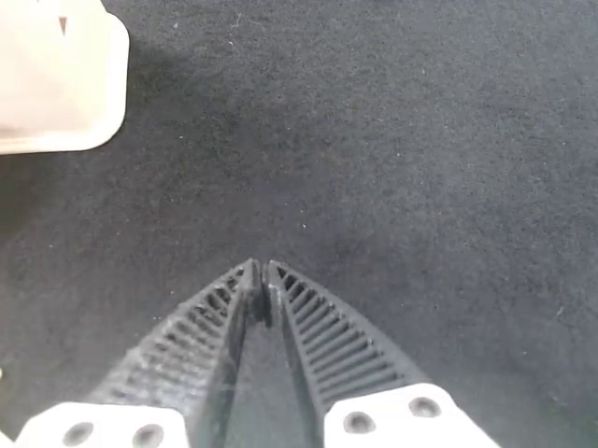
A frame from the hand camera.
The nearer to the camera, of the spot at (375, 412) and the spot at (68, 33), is the spot at (375, 412).
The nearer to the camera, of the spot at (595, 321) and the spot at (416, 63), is the spot at (595, 321).
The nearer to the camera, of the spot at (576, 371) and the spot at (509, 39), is the spot at (576, 371).
